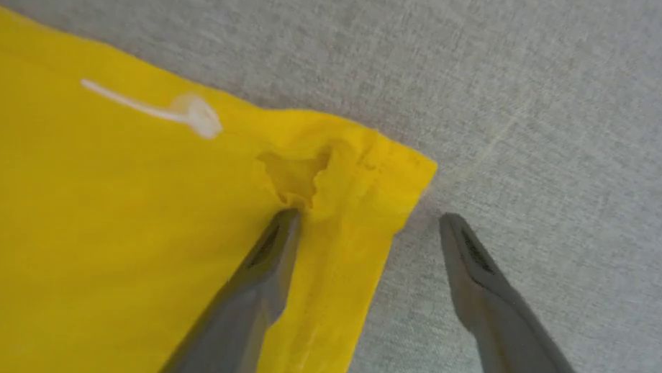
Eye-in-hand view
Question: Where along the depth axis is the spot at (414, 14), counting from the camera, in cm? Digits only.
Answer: 9.2

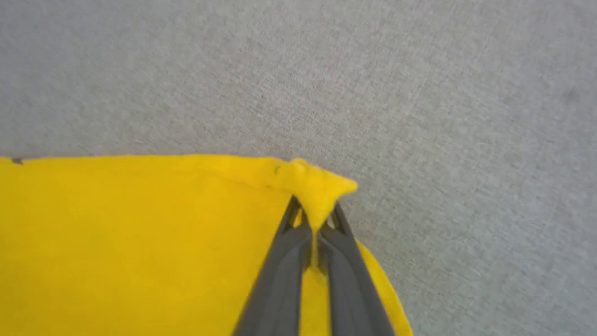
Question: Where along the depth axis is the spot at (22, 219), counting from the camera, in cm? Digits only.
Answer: 13.7

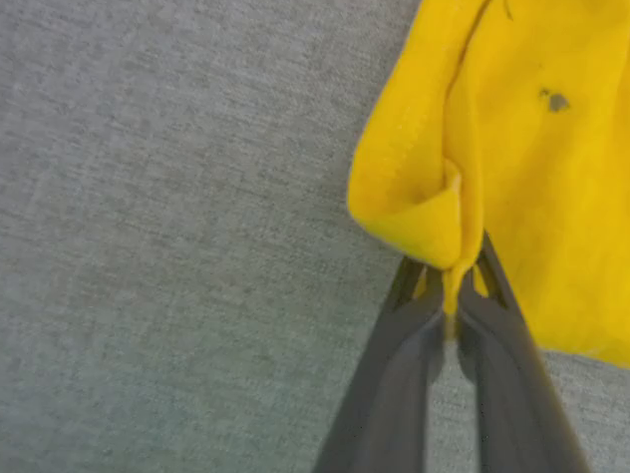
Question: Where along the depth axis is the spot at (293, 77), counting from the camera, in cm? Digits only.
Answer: 12.1

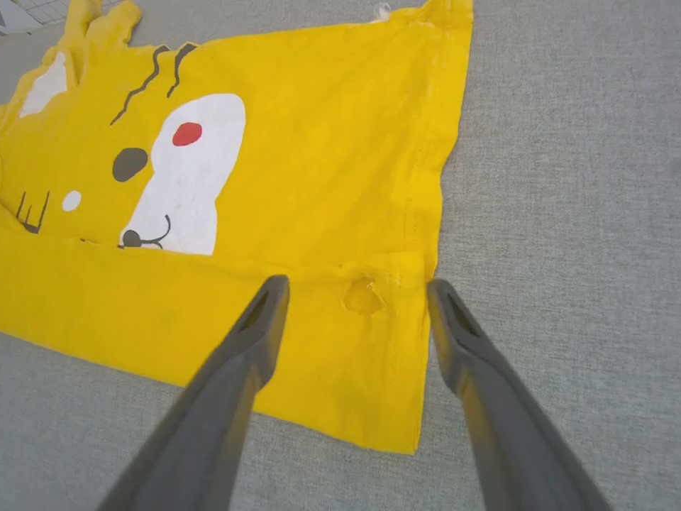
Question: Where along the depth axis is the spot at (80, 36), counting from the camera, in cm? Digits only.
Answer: 33.1

